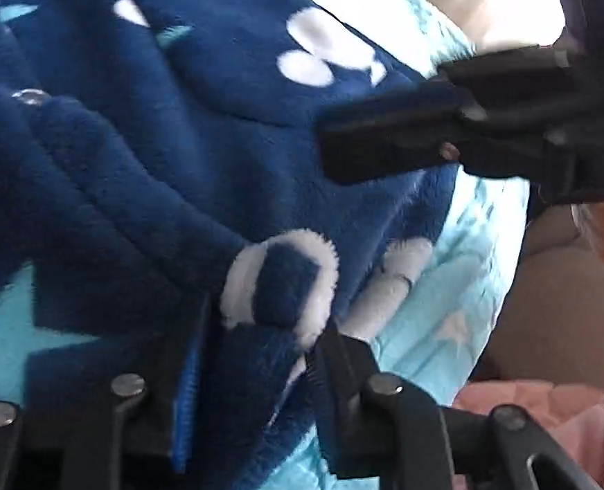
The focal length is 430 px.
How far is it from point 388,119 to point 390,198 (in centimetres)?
6.1

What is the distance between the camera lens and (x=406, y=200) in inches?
7.49

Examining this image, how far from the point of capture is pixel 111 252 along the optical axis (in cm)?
11.4

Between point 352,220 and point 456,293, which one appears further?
point 456,293

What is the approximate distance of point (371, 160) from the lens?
13.1 centimetres

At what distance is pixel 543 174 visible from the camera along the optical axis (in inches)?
4.10

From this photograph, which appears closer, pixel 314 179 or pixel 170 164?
pixel 170 164

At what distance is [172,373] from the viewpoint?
8.4 cm

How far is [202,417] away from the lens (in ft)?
0.328

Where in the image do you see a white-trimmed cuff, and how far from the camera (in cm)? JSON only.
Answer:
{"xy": [282, 281], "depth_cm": 10.9}

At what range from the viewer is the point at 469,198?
24.3 centimetres

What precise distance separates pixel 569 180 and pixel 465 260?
0.110 metres

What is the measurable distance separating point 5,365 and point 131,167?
7.2 cm

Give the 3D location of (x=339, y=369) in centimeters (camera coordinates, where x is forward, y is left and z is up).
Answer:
(9.2, -0.8, -2.7)

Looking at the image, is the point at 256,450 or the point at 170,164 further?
the point at 170,164

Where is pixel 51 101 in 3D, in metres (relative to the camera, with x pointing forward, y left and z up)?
(0.119, 0.082, 0.046)

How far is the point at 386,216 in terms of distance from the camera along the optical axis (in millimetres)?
177

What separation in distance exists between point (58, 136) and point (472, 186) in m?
0.227
